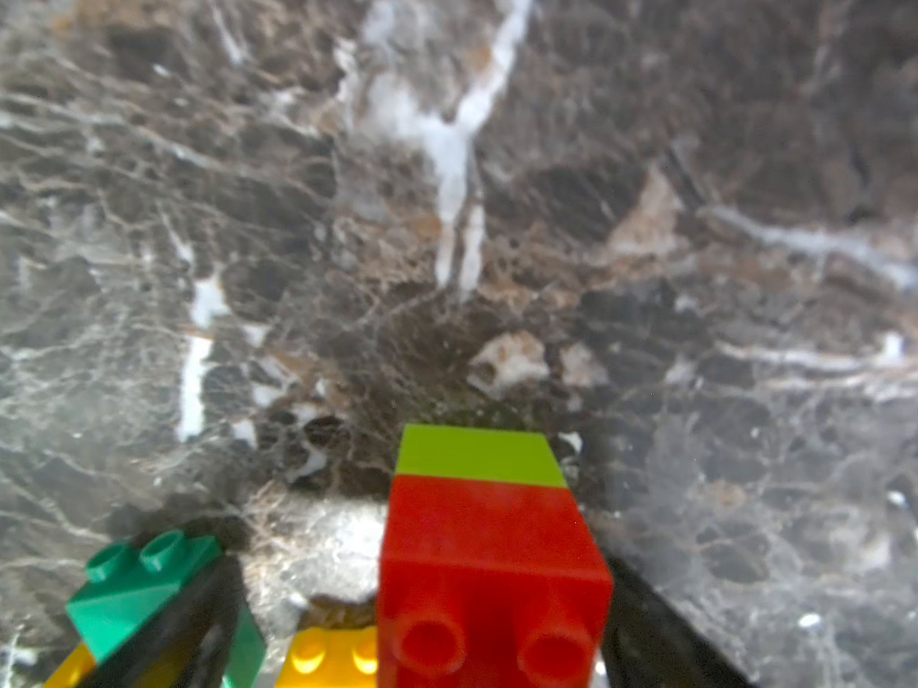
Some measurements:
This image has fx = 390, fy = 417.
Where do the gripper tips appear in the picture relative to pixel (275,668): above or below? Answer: above
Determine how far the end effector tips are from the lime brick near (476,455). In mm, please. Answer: 37 millimetres
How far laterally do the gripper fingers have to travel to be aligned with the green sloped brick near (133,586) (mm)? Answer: left 65 millimetres
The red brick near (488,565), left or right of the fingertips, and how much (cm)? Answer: right 1 centimetre
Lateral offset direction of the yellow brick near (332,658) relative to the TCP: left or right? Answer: left
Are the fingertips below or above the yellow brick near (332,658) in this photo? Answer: above
